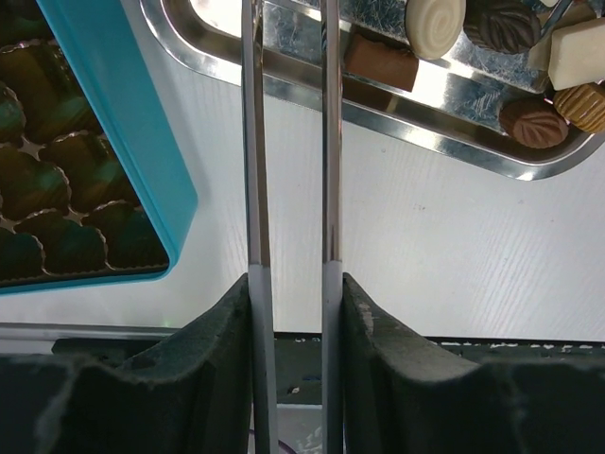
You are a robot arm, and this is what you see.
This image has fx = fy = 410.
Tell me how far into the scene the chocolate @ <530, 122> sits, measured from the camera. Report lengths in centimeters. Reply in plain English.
In camera coordinates, the chocolate @ <530, 122> has a depth of 21.8 cm.
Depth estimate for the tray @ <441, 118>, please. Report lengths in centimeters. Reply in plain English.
The depth of the tray @ <441, 118> is 23.0 cm.
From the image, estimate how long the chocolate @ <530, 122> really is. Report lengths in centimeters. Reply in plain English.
The longest visible dimension of the chocolate @ <530, 122> is 3.4 cm.
